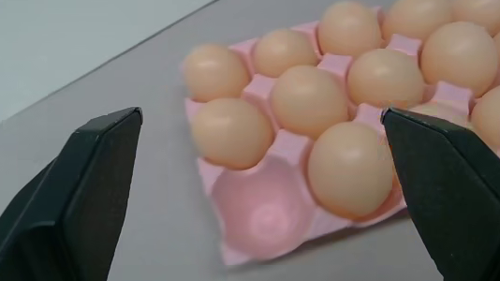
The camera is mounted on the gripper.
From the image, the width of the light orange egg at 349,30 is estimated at 37 mm.
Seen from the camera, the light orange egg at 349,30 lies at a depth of 223 mm.
